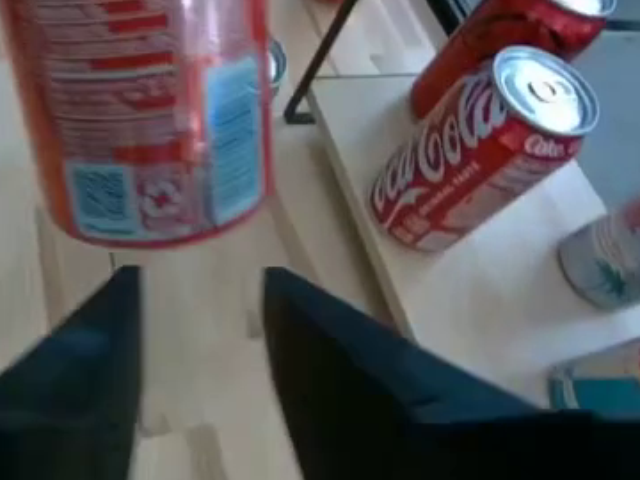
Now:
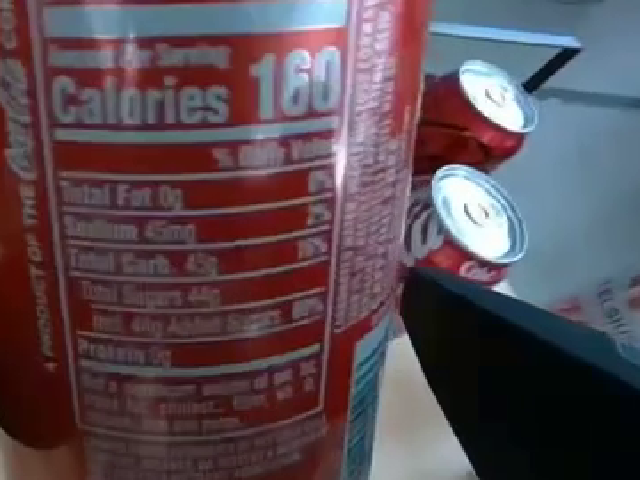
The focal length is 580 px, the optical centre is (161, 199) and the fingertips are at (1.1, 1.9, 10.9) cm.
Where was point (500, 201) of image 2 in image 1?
[570, 81]
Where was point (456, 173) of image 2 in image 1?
[520, 55]
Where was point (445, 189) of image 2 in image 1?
[508, 69]
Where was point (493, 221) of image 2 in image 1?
[561, 98]
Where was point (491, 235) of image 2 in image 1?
[558, 110]
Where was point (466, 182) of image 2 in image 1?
[532, 63]
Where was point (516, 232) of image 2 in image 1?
[587, 108]
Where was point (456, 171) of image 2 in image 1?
[519, 53]
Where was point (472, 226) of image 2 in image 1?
[536, 102]
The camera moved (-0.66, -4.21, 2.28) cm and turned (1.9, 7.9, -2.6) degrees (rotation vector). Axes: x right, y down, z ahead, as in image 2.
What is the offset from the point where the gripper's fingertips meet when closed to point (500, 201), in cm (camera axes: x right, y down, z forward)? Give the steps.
Same point in image 1: (570, 81)
Lens distortion: small
With the camera's turn undone = (570, 81) rotated by (-1.9, -7.9, 2.6) degrees = (462, 125)
Disparity in y = 125 - 201 = -76 px
Pixels from centre = 125 - 199 = -74 px
Depth = (focal length × move down - pixels from centre × move ahead) / disparity = (580 × (-4.21) - (-74) × 2.28) / (-76) = (-2441.8 - (-168.72)) / (-76) = -2273.08 / (-76) = 29.9 cm
Right of the camera = (x - centre x) × depth / focal length = (500 - 161) × 29.9 / 580 = 17.5 cm
Down from the camera = (y - centre y) × depth / focal length = (201 - 199) × 29.9 / 580 = 0.1 cm
Offset = (right, down, depth) - fingertips = (17.5, 0.1, 29.9) - (1.1, 1.9, 10.9) = (16.4, -1.8, 19.0) cm
Between the fingers? no
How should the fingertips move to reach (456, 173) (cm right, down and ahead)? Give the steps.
Same point in image 1: (520, 55)
Lens distortion: small
With the camera's turn undone = (520, 55) rotated by (-1.9, -7.9, 2.6) degrees = (421, 98)
Disparity in y = 98 - 173 = -75 px
Pixels from centre = 98 - 199 = -101 px
Depth = (focal length × move down - pixels from centre × move ahead) / disparity = (580 × (-4.21) - (-101) × 2.28) / (-75) = (-2441.8 - (-230.28)) / (-75) = -2211.52 / (-75) = 29.5 cm
Right of the camera = (x - centre x) × depth / focal length = (456 - 161) × 29.5 / 580 = 15.0 cm
Down from the camera = (y - centre y) × depth / focal length = (173 - 199) × 29.5 / 580 = -1.3 cm
Offset = (right, down, depth) - fingertips = (15.0, -1.3, 29.5) - (1.1, 1.9, 10.9) = (13.9, -3.2, 18.6) cm
Between the fingers? no
